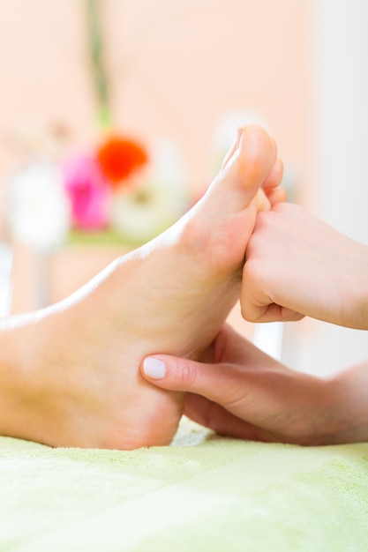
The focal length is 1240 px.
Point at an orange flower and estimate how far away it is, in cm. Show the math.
Pixel: (120, 158)
Opposite edges: (100, 165), (145, 151)
Apparent span = √((145 - 100)² + (165 - 151)²) = 47 px
Real span ≈ 7.4 cm
Depth = focal length · real span / apparent span = 1240 · 7.4 / 47 = 195.2 cm
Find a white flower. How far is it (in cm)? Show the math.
Pixel: (152, 198)
Opposite edges: (127, 239), (178, 156)
Apparent span = √((178 - 127)² + (239 - 156)²) = 97 px
Real span ≈ 15.3 cm
Depth = focal length · real span / apparent span = 1240 · 15.3 / 97 = 195.6 cm
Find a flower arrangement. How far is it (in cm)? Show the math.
Pixel: (99, 195)
Opposite edges: (9, 211), (182, 181)
Apparent span = √((182 - 9)² + (211 - 181)²) = 176 px
Real span ≈ 27.6 cm
Depth = focal length · real span / apparent span = 1240 · 27.6 / 176 = 194.5 cm
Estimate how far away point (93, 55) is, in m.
2.574
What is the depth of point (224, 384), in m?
1.212
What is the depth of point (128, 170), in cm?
192.5
